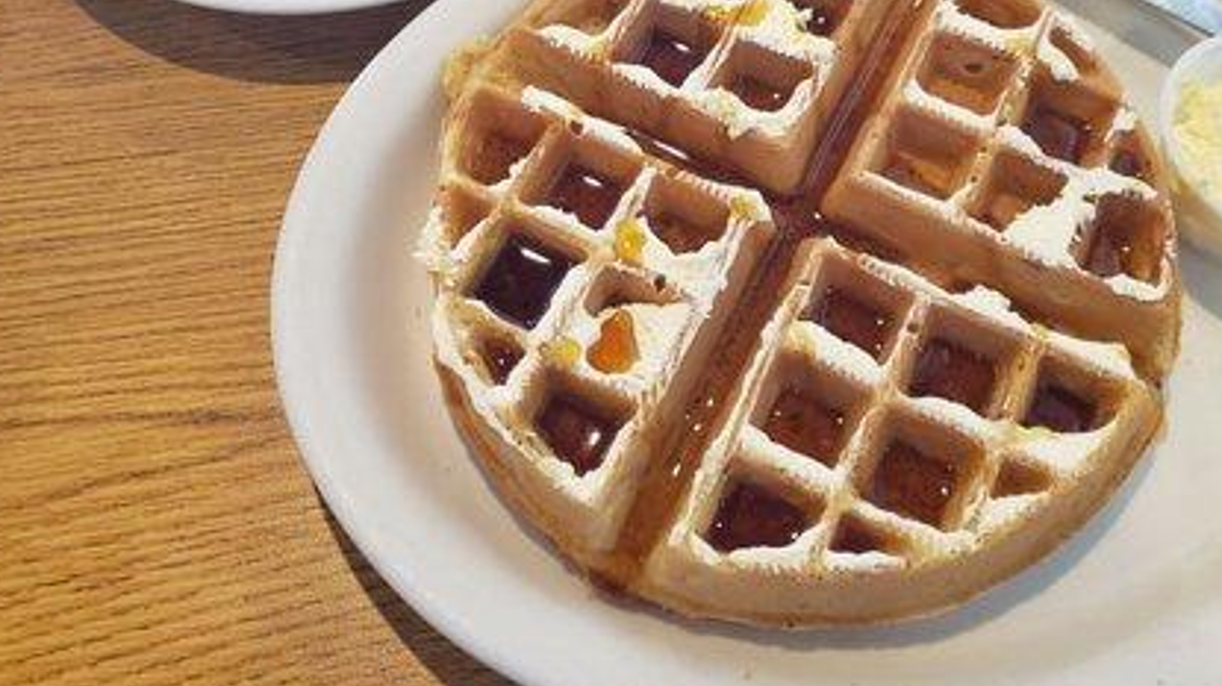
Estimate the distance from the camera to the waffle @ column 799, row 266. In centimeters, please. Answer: I'd say 48.8 cm.
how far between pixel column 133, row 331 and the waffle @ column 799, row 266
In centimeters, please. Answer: I get 15.9 cm.
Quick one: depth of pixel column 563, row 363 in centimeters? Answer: Somewhere near 45.9 cm.
